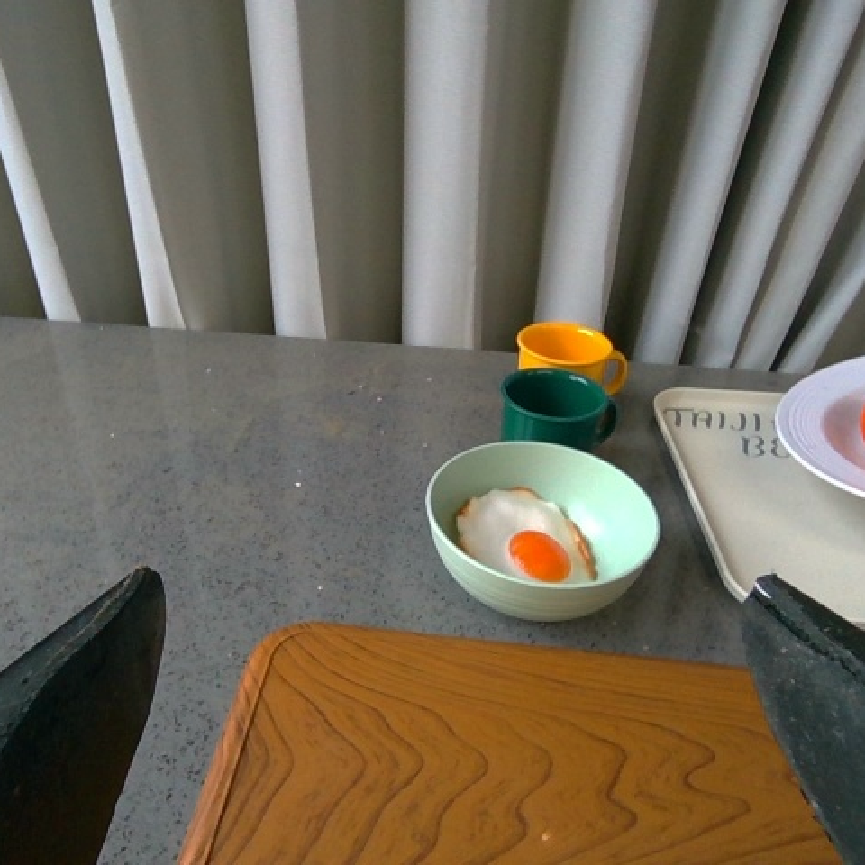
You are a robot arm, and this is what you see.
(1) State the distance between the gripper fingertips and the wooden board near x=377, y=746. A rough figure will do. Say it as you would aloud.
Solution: Two hundred forty-seven millimetres.
